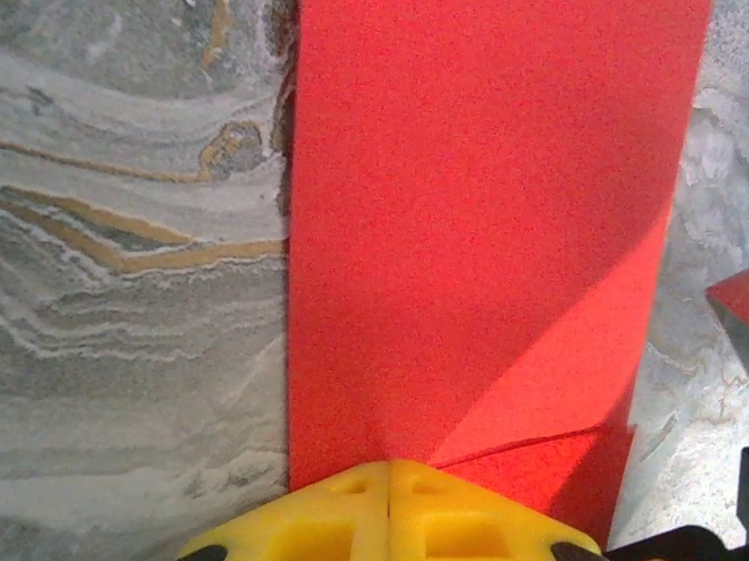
Tell me how the hand must move, in its own frame, to be at the red paper located at column 492, row 123. (in cm)
1.9 cm right, then 5.9 cm up, then 3.0 cm forward
